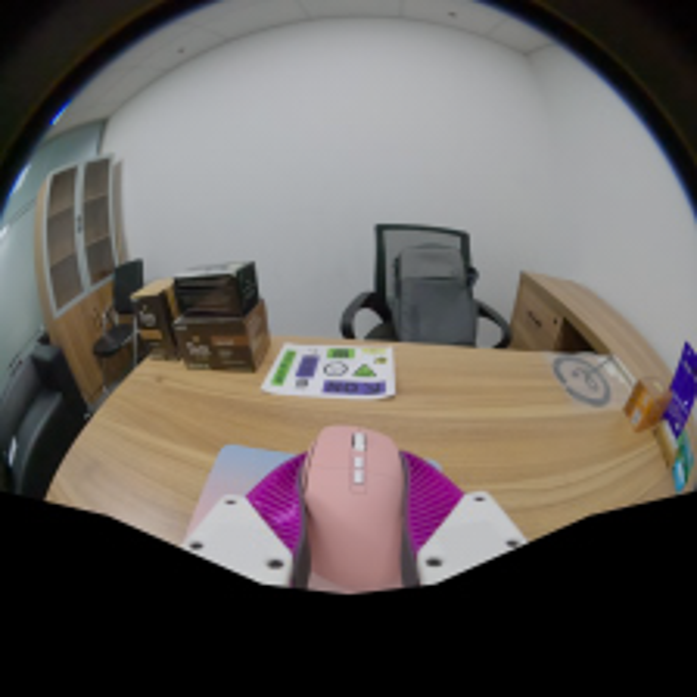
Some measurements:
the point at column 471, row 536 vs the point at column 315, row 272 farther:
The point at column 315, row 272.
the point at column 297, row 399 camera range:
15 inches.
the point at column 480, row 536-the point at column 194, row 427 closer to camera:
The point at column 480, row 536.
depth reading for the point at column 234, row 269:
15 inches.
